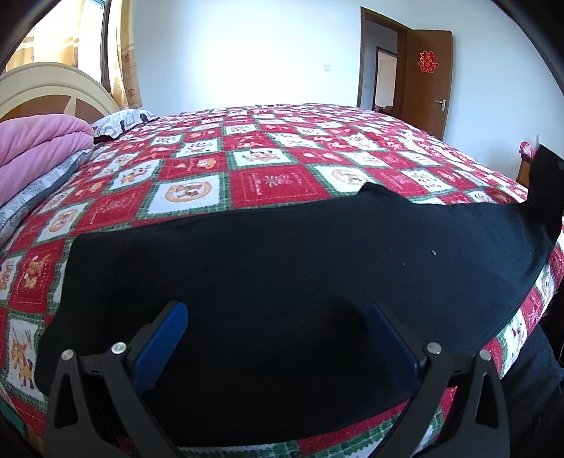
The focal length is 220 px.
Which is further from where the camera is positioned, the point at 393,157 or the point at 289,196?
the point at 393,157

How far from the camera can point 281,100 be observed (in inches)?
77.76

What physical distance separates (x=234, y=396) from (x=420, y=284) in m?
0.132

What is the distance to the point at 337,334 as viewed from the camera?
9.9 centimetres

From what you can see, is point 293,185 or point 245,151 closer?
point 293,185

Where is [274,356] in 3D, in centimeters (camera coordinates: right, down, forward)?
(-0.1, 5.4, 9.0)

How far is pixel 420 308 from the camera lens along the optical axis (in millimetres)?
110

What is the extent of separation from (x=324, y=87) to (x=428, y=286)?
2.577 metres

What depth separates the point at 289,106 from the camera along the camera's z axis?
115.9cm

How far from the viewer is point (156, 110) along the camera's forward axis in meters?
1.659

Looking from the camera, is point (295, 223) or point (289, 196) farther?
point (289, 196)

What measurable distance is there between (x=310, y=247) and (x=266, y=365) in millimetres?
74

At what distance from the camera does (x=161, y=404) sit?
0.068 m

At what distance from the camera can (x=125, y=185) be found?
0.235m

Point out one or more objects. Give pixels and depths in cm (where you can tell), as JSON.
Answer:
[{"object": "cream headboard", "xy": [53, 88]}, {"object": "pink blanket", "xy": [39, 141]}, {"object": "black pants", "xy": [282, 275], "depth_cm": 11.8}, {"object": "brown door", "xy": [427, 78]}]

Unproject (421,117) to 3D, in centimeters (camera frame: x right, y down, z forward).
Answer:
(186.6, -157.1, 194.5)

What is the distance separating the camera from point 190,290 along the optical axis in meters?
0.106

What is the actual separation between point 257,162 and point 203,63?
214.7cm
